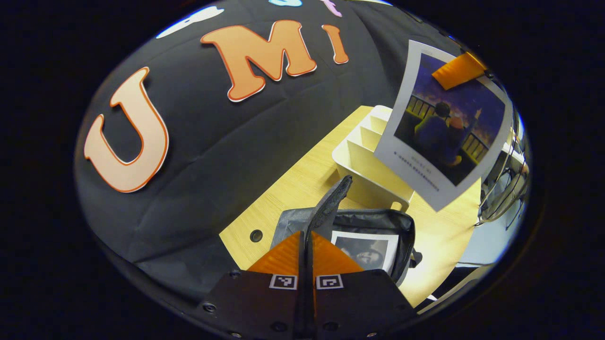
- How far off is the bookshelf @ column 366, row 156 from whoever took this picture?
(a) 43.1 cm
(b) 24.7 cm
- (a)
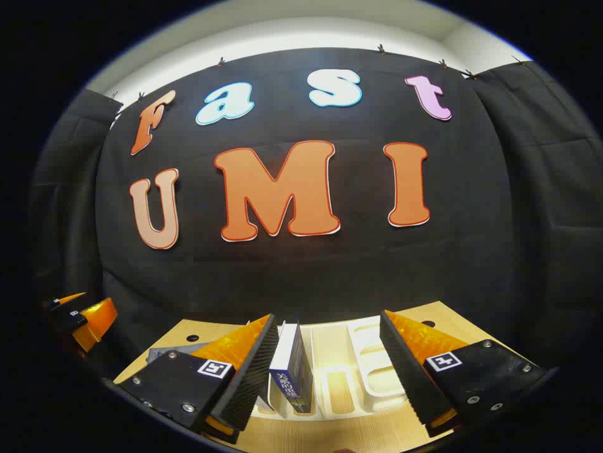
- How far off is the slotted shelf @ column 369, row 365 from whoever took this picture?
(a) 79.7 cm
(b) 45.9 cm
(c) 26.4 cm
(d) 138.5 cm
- (c)
